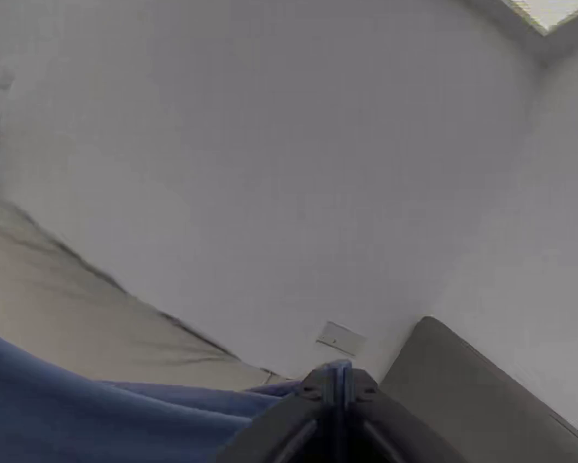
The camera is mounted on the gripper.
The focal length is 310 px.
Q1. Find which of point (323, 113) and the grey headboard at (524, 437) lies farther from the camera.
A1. It's point (323, 113).

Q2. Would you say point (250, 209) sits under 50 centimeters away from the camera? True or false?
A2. False.

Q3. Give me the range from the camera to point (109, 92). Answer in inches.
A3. About 44.0 inches.

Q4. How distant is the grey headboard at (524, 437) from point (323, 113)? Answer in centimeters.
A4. 116.1 centimeters

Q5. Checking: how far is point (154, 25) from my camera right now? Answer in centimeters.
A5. I'd say 109.1 centimeters.

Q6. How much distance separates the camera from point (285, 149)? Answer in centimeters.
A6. 112.1 centimeters, roughly.

